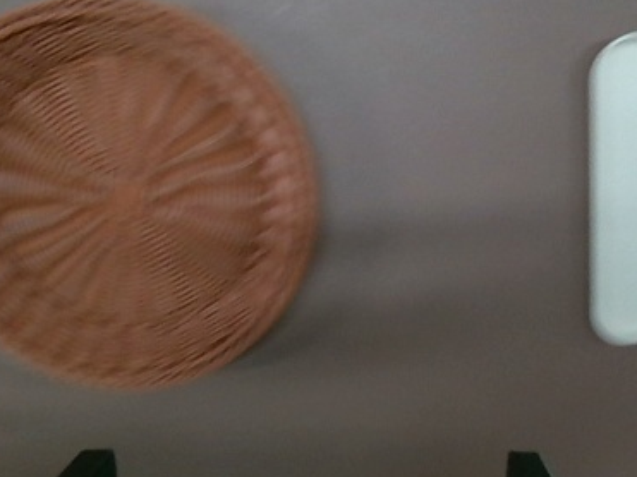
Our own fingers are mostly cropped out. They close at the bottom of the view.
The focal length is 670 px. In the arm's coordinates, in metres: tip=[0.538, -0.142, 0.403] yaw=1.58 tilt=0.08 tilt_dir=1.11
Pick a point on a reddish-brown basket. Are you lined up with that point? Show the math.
Reddish-brown basket: at (114, 189)
Spot straight below the gripper: (316, 216)
Offset right in the image ≈ -0.162 m
Offset up in the image ≈ 0.026 m
Image right, in the arm's axes = (cos(yaw), sin(yaw)) = (cos(1.58), sin(1.58)) = (-0.009, 1.000)
Image up, in the arm's axes = (-sin(yaw), cos(yaw)) = (-1.000, -0.009)
Move = offset right · image right + offset up · image up = -0.162 · (-0.009, 1.000) + 0.026 · (-1.000, -0.009) = (-0.025, -0.162) m
New position = tip + move = (0.538, -0.142) + (-0.025, -0.162) = (0.513, -0.304) m
Length of the move = √((-0.025)² + (-0.162)²) = 0.164 m
Lined up (within 0.02 m)? 0.164 ≥ 0.02, so no
